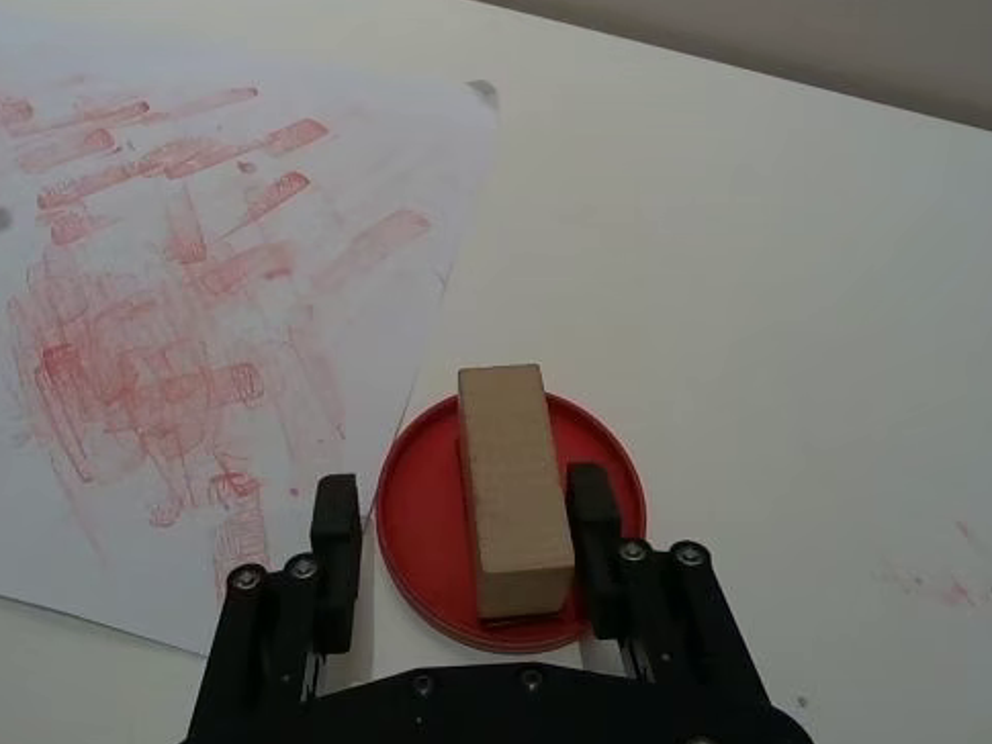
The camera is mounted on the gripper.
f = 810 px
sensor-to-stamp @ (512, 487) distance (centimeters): 16.5
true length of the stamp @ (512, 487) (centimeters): 5.2
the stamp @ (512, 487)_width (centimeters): 2.0
